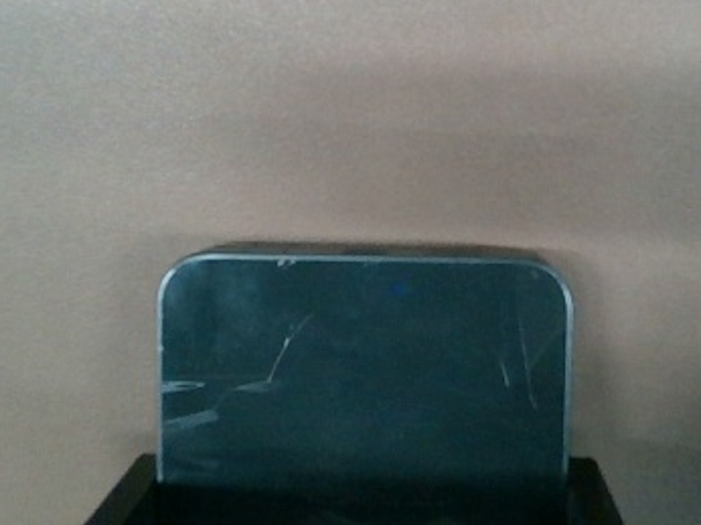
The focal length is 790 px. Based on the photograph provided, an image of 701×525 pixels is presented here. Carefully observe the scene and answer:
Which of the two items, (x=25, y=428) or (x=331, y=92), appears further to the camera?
(x=25, y=428)

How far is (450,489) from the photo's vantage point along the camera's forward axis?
0.472ft

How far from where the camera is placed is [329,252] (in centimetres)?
14.4

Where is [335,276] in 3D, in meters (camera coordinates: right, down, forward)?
(-0.002, 0.002, 0.141)

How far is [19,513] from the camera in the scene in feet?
0.589

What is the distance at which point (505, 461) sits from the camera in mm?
142

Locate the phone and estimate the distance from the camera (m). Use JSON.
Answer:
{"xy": [359, 363], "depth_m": 0.143}

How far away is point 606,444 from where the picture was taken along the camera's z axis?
15.7 cm

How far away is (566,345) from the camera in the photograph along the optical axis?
0.457 feet

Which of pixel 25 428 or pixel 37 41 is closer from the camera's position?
pixel 37 41

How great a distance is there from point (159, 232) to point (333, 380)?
4.5 centimetres

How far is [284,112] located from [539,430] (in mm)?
74

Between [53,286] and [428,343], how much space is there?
0.077 m

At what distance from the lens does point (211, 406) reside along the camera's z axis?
0.479ft

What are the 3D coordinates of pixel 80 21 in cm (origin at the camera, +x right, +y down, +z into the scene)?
(-5.0, -4.5, 14.6)

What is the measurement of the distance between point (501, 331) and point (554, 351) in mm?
10

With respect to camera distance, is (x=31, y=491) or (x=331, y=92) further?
(x=31, y=491)

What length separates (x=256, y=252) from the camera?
0.145m
